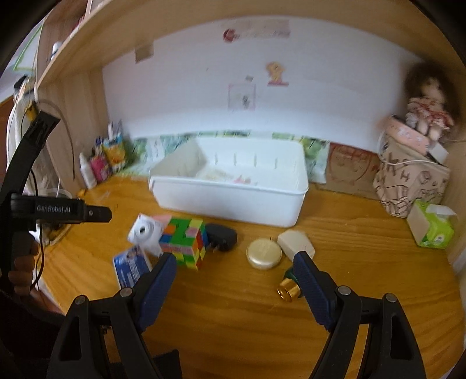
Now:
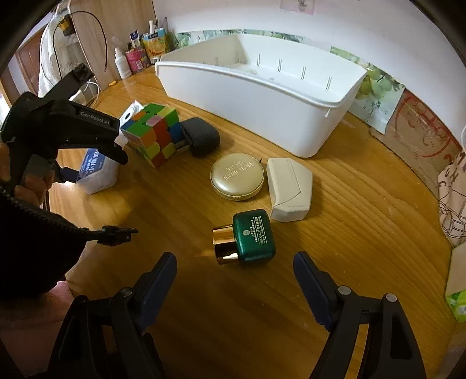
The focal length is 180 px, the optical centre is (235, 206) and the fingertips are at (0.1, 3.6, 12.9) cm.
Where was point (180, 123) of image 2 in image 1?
[205, 230]
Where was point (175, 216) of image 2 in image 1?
[240, 294]
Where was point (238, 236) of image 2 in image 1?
[297, 280]
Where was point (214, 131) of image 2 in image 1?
[230, 229]
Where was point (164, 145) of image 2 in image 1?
[201, 250]
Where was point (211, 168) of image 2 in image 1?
[247, 255]
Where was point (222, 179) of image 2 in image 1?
[259, 258]
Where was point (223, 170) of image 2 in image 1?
[257, 252]
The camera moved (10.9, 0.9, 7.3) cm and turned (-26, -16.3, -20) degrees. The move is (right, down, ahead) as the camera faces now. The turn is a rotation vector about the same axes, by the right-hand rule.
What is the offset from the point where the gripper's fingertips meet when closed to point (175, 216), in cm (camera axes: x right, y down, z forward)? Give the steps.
Match in image 1: (240, 294)
Lens distortion: small
With the camera's turn undone = (240, 294) rotated by (26, 16.3, 20) degrees = (274, 214)
Parallax in x = 274 - 175 = 99 px
Pixels from centre = 274 - 235 = 39 px
Depth = (focal length · move right - pixels from centre · move ahead) / parallax = (180 · 10.9 - 39 · 7.3) / 99 = (1962 - 284.7) / 99 = 1677.3 / 99 = 16.9 cm
Right of the camera ≈ -6.0 cm
Down from the camera ≈ 1.0 cm
Offset = (right, down, depth) - fingertips = (-6.0, 1.0, 16.9) - (0.1, 3.6, 12.9) = (-6.1, -2.6, 4.0) cm
Would closing now pinch that exact spot? no
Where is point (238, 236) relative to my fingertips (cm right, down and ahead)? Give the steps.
Match in image 1: (297, 280)
Lens distortion: large, but it mostly cancels out here
With the camera's turn undone = (297, 280) rotated by (26, 16.3, 20) degrees = (334, 225)
Parallax in x = 334 - 238 = 96 px
Pixels from centre = 334 - 235 = 99 px
Depth = (focal length · move right - pixels from centre · move ahead) / parallax = (180 · 10.9 - 99 · 7.3) / 96 = (1962 - 722.7) / 96 = 1239.3 / 96 = 12.9 cm
Right of the camera = (x - centre x) · depth / focal length = (238 - 235) · 12.9 / 180 = 0.2 cm
Down from the camera = (y - centre y) · depth / focal length = (236 - 206) · 12.9 / 180 = 2.1 cm
Offset = (right, down, depth) - fingertips = (0.2, 2.1, 12.9) - (0.1, 3.6, 12.9) = (0.1, -1.5, 0.0) cm
Would closing now pinch that exact spot? maybe
